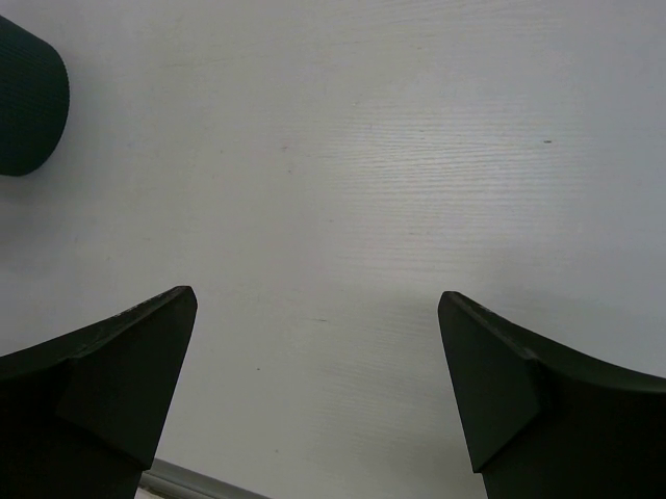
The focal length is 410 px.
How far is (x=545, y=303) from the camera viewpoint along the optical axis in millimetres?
272

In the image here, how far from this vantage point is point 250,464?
35.3 centimetres

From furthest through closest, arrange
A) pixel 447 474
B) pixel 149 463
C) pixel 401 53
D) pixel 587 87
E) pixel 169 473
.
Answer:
pixel 169 473
pixel 401 53
pixel 447 474
pixel 587 87
pixel 149 463

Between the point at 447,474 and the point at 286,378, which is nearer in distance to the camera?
the point at 447,474

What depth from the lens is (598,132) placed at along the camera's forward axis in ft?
0.866

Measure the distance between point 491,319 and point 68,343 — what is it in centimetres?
10.6

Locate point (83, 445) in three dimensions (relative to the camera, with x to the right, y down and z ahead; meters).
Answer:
(-0.053, 0.040, 0.085)

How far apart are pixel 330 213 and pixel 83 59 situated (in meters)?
0.353

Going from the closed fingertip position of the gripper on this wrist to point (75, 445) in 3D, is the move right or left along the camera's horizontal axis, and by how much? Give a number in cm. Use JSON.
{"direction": "left", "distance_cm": 4.7}

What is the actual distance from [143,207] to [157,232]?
3.3cm

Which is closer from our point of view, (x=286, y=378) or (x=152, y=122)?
(x=286, y=378)

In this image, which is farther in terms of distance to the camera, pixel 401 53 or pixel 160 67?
pixel 160 67

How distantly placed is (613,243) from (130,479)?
0.287m

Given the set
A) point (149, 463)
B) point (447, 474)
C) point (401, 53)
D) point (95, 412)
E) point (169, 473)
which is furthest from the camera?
point (169, 473)

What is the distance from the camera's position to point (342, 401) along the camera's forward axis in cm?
32.3

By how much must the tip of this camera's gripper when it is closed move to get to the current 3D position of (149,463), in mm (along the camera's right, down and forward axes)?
(-47, 43, -34)

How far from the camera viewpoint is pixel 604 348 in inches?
10.19

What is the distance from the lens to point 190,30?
39.5cm

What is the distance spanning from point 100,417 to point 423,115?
0.938 ft

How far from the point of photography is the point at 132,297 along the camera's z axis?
0.409 meters

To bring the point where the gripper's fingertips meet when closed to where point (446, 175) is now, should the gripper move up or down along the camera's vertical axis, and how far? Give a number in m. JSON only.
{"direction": "up", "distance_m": 0.076}

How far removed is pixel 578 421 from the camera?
66 millimetres

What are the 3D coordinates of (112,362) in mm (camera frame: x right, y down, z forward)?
(-52, 25, 96)

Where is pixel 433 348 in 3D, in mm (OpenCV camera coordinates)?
(73, 68, 298)

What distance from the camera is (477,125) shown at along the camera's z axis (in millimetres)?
292

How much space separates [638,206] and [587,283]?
0.057m

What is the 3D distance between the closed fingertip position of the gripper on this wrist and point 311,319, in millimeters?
189
